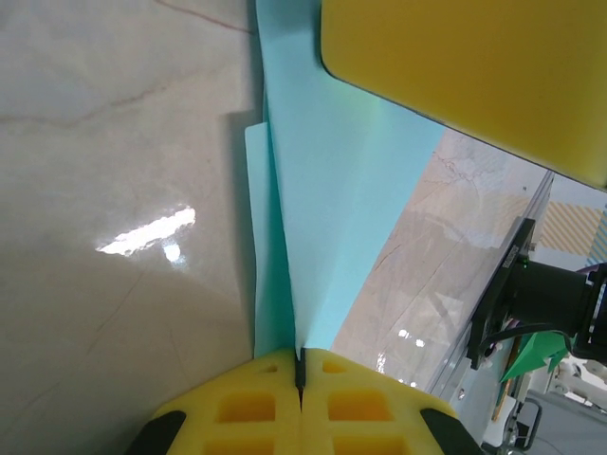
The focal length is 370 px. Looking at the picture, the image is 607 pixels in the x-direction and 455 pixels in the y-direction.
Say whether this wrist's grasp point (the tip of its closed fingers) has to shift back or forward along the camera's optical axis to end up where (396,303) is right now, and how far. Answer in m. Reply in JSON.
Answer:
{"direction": "forward", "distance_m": 0.057}

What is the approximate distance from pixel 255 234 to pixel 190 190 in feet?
0.06

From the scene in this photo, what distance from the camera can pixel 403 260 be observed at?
0.14 meters

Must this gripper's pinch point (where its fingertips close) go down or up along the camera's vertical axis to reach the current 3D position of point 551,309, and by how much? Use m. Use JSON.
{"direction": "down", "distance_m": 0.040}

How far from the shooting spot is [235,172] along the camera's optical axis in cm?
6.6

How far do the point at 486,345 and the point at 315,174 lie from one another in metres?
0.32

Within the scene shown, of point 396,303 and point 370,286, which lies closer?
point 370,286

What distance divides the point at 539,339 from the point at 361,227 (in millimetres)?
750

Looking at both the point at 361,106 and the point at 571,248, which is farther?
the point at 571,248

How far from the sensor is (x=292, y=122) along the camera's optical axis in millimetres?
71

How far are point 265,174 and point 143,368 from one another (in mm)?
39

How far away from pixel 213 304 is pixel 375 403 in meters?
0.04

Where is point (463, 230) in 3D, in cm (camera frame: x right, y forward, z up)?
(9.2, 20.7, -0.1)

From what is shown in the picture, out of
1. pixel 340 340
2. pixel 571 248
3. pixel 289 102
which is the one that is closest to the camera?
pixel 289 102

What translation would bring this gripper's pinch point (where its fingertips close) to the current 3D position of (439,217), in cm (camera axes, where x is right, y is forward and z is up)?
(6.3, 7.4, 4.0)

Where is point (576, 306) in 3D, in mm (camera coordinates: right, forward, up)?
(249, 329, -70)

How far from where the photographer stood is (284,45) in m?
0.06

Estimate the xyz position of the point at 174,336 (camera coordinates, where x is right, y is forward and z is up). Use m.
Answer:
(-0.021, 0.064, -0.019)

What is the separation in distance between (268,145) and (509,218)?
1.089 ft

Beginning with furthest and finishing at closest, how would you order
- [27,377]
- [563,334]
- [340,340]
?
1. [563,334]
2. [340,340]
3. [27,377]

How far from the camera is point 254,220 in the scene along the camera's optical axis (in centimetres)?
7.2

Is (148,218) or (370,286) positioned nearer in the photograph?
(148,218)

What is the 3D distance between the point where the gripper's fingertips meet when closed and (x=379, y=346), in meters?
0.06

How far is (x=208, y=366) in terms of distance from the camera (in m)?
0.07

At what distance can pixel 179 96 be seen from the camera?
0.177 ft

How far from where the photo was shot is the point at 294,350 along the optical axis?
8.8 cm

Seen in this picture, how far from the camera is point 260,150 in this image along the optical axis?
68 millimetres
